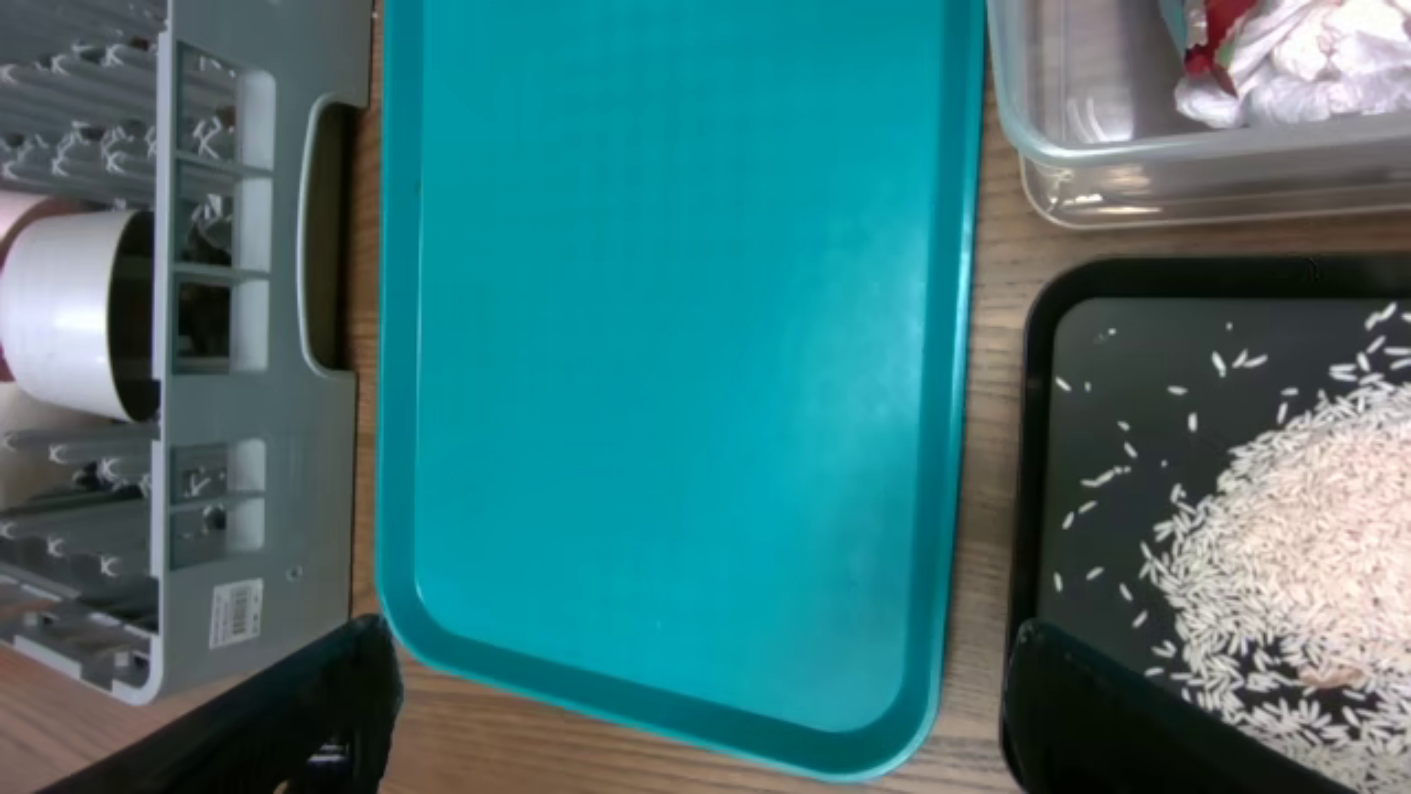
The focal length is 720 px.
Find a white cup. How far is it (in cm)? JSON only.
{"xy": [76, 276], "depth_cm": 34.6}
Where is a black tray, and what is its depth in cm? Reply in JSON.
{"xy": [1286, 307], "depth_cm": 23.7}
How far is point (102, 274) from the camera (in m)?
0.346
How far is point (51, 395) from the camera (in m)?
0.368
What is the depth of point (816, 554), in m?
0.308
